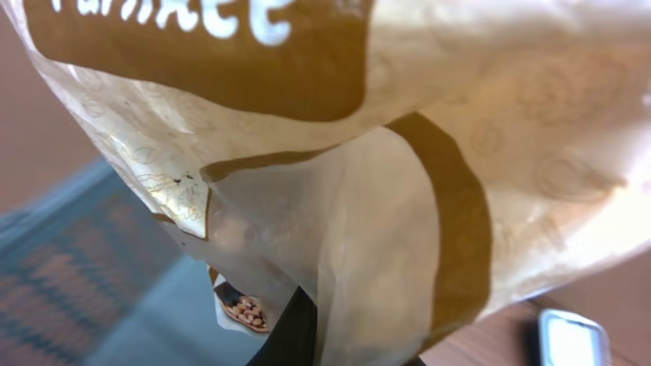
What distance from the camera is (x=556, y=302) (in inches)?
24.33

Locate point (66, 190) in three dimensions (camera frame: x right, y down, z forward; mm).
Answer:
(-442, 11, 556)

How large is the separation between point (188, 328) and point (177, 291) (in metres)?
0.060

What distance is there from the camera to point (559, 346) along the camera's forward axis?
524 mm

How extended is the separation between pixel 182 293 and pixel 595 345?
26.26 inches

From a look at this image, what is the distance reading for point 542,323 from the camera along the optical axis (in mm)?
531

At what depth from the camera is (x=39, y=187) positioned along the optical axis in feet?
1.800

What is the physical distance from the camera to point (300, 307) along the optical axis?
75 millimetres

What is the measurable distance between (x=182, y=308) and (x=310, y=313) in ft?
1.594

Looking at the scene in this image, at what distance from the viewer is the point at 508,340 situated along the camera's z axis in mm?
591

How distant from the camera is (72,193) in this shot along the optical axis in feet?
1.819

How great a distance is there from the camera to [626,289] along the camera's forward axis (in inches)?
20.78

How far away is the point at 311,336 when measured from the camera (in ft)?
0.212

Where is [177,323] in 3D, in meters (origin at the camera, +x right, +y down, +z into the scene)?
(-0.213, 0.200, 0.469)

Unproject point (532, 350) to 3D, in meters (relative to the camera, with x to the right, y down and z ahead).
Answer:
(0.357, 0.288, 0.566)

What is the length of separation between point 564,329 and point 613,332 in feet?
0.503
